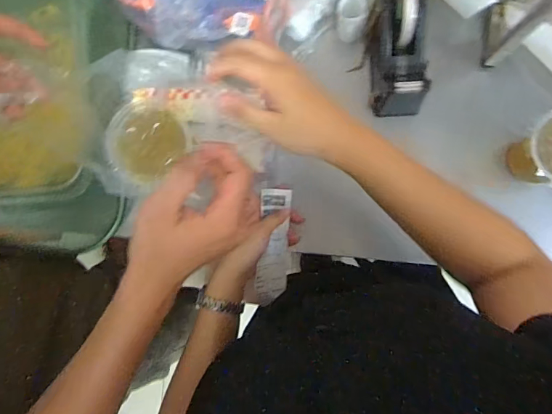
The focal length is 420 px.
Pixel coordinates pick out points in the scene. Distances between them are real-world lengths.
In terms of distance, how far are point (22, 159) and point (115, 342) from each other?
352mm

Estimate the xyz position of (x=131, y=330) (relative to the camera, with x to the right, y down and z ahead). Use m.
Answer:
(-0.116, 0.100, 0.340)

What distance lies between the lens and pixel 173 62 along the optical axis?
0.460m

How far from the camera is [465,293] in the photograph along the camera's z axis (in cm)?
39.0

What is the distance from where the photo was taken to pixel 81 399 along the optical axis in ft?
1.103

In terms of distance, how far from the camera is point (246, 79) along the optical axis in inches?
13.62

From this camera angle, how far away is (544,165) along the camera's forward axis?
1.556 ft

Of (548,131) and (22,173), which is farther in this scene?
(22,173)

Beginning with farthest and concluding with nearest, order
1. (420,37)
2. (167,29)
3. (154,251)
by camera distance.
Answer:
1. (420,37)
2. (167,29)
3. (154,251)

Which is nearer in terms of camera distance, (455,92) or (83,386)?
(83,386)

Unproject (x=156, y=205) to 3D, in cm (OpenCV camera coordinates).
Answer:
(-8.9, -0.1, 31.3)

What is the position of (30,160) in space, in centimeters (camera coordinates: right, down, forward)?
(-32.9, -6.3, 56.3)

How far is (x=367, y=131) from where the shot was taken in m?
0.365

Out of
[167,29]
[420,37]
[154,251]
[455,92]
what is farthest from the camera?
[455,92]

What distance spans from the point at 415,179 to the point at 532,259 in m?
0.120

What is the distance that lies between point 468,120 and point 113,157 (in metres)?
0.468

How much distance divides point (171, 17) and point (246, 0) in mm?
90

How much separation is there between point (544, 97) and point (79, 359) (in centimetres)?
60.6

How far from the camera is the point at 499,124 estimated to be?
568mm

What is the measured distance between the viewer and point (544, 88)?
21.46 inches

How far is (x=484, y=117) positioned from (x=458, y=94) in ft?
0.158

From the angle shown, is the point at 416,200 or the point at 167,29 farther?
the point at 167,29

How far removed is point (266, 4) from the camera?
1.633ft
